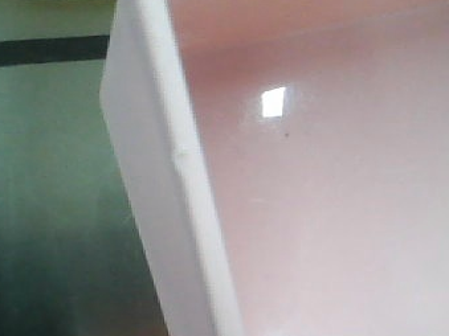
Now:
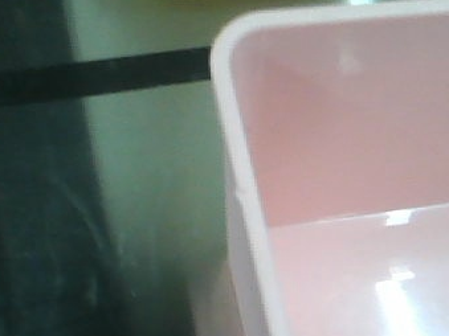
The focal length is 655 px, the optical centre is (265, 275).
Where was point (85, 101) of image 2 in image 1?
out of view
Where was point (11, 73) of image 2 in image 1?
out of view
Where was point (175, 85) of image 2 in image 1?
[32, 65]
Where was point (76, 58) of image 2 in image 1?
out of view
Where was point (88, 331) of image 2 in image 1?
out of view
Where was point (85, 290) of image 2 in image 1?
out of view
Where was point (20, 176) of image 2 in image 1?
out of view
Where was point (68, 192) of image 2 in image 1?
out of view
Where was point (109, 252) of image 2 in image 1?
out of view
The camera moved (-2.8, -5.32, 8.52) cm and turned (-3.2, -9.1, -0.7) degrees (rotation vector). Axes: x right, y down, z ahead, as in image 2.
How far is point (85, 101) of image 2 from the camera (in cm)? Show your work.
In image 1: out of view, so can't triangulate
Depth by eye ≈ 26.2 cm
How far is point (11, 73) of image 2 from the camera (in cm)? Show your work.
In image 1: out of view, so can't triangulate
Depth by eye ≈ 26.2 cm
